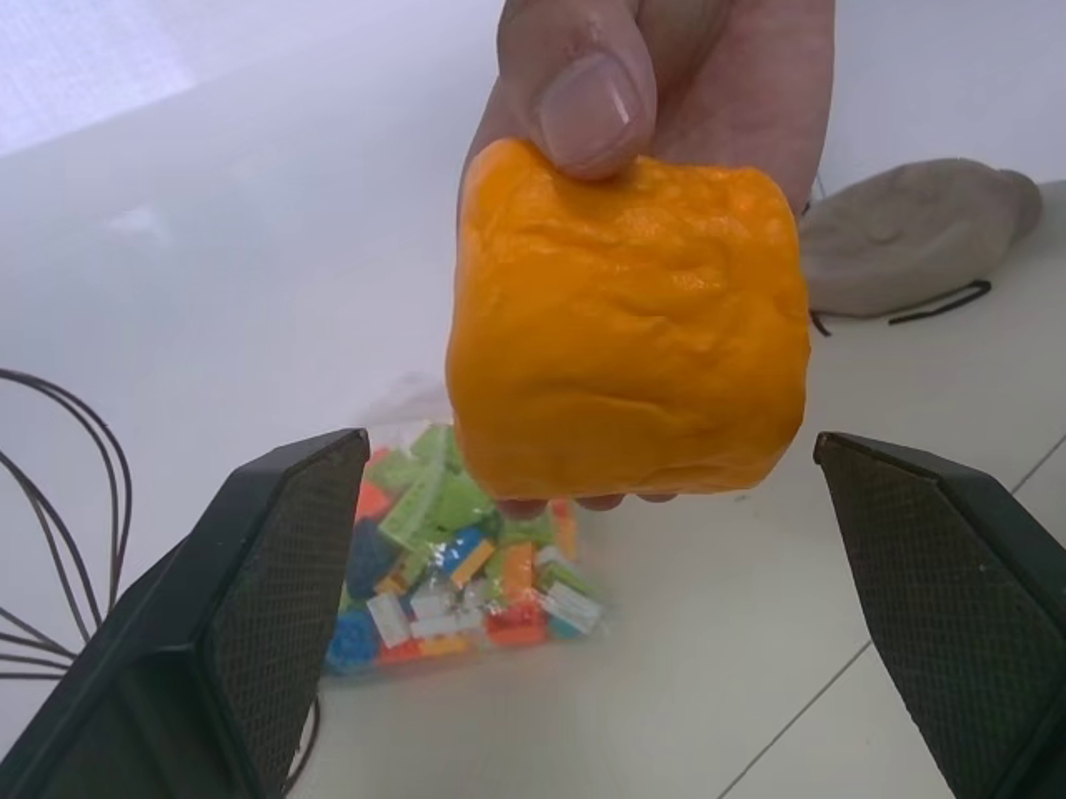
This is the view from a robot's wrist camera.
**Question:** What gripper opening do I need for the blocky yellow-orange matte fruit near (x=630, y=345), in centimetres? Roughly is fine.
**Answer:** Approximately 5 cm

